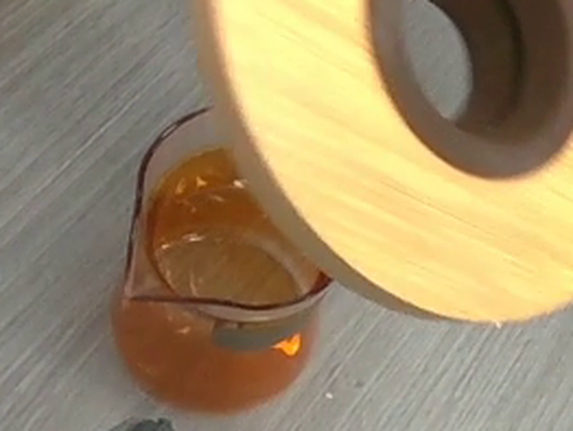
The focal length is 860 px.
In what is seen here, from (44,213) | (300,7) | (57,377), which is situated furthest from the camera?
(44,213)

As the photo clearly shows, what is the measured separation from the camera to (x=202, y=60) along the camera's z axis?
16.0 centimetres

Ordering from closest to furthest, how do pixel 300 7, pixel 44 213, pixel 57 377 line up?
pixel 300 7, pixel 57 377, pixel 44 213

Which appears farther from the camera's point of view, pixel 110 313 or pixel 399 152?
pixel 110 313

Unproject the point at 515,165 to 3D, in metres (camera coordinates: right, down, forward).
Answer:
(0.048, -0.011, 0.178)

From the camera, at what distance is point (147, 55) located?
0.449m

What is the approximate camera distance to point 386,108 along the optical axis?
6.52 inches

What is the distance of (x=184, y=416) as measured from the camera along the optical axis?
38.0cm

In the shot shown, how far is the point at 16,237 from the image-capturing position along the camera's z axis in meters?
0.401

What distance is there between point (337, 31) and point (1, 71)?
11.95 inches

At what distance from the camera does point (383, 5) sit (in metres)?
0.168

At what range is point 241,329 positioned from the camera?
291 mm

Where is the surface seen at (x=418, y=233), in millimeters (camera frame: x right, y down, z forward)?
(26, 3, 166)

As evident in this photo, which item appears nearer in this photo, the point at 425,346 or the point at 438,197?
the point at 438,197

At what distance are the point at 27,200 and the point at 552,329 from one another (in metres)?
0.256

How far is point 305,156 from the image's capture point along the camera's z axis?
0.157 meters

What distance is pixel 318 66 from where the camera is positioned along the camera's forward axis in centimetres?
16.1

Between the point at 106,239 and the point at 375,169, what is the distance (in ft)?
0.863

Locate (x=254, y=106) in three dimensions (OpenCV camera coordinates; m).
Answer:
(-0.005, -0.018, 0.154)

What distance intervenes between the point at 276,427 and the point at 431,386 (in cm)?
7.7

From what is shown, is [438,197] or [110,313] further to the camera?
[110,313]

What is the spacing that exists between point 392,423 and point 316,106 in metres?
0.264
